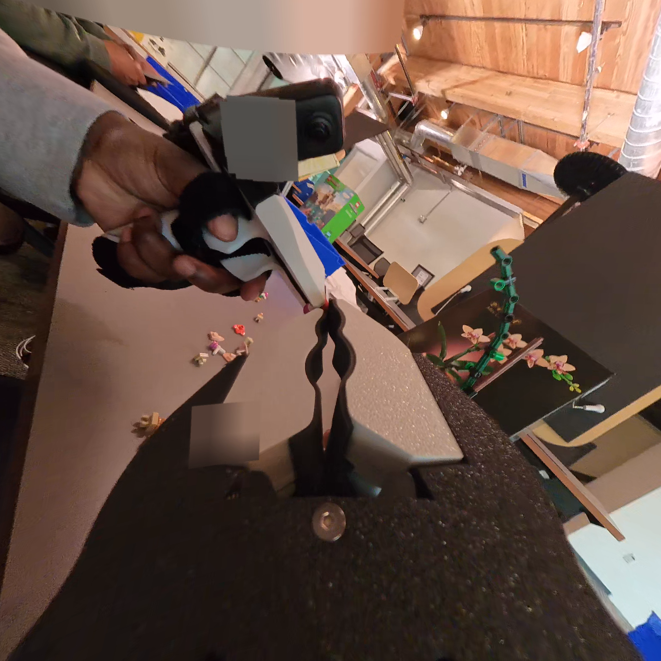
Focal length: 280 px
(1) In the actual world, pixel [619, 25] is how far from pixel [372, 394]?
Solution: Best guess: 4.011 m.
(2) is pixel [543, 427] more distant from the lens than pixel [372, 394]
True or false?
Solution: true
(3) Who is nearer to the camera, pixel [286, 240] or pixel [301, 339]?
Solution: It looks like pixel [301, 339] is nearer.
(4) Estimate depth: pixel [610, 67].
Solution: Close to 2.490 m.
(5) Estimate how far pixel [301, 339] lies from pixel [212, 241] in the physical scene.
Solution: Straight line: 0.085 m.
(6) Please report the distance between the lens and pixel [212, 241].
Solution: Looks like 0.146 m.
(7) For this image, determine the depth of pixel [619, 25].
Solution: It's 2.233 m away.
